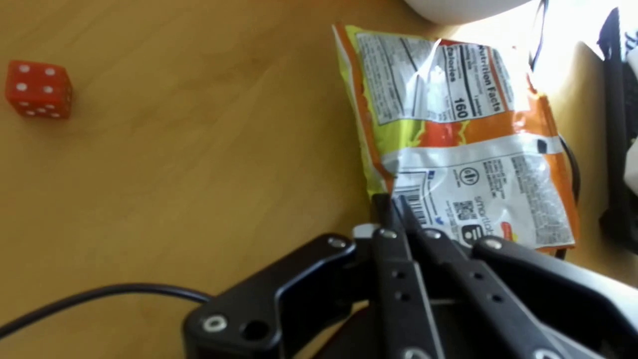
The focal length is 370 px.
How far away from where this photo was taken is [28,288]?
12.2 centimetres

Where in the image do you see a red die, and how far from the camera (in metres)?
[38,89], 0.126 metres

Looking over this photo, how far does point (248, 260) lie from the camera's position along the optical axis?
153 millimetres

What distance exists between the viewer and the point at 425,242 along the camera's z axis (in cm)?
12.3

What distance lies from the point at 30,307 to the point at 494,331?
0.14m

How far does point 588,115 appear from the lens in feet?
0.93

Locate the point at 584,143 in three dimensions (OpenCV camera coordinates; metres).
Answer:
(0.196, -0.028, 0.272)

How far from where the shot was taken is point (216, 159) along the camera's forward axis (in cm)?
15.9

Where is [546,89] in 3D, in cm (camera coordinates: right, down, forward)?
(16.6, -6.7, 27.1)

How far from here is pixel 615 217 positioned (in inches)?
9.46

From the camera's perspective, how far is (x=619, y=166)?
25.3 cm

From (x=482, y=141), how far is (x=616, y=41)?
224 mm

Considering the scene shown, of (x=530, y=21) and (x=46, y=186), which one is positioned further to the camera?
(x=530, y=21)

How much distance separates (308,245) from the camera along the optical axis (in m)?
0.12

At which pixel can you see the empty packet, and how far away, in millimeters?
(464, 134), 173 millimeters

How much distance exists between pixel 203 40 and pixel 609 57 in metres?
0.32

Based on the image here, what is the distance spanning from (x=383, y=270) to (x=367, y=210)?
3.35 inches

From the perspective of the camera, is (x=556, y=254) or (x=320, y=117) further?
(x=556, y=254)

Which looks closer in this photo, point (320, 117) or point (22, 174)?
point (22, 174)
